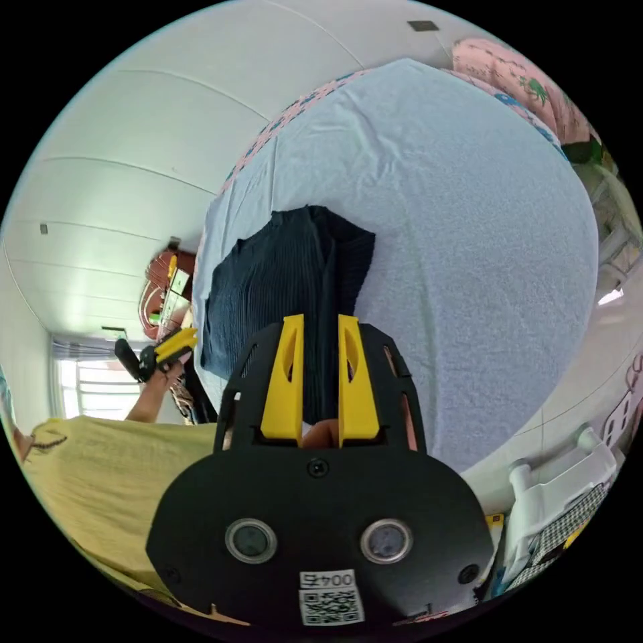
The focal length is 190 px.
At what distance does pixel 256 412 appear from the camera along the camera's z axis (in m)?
0.065

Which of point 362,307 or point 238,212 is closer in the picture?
point 362,307

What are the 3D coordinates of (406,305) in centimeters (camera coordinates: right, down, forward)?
(11.0, -2.6, 22.8)

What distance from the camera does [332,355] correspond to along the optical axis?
0.254 metres

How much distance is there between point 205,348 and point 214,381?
0.128m

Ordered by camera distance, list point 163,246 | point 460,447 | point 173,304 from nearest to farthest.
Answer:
point 460,447 < point 163,246 < point 173,304

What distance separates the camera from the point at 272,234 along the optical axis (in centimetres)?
41.6

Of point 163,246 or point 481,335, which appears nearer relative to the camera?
point 481,335

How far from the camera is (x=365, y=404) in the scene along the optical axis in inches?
2.68

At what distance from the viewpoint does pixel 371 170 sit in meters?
0.267

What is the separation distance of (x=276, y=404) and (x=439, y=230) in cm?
27.0

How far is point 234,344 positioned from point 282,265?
0.792 feet

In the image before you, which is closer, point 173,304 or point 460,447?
point 460,447

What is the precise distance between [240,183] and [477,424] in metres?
1.098

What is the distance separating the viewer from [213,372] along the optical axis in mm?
569

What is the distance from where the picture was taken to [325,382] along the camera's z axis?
0.254m

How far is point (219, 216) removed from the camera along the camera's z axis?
77.2 cm

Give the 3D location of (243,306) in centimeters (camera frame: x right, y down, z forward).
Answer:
(-19.3, -4.6, 43.2)

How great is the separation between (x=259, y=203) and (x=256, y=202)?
0.035 metres

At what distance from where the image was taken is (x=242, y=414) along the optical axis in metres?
0.063

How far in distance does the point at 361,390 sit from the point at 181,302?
232.7cm

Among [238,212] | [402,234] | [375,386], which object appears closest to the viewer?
[375,386]

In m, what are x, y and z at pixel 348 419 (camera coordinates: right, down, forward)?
(0.010, 0.035, 0.064)
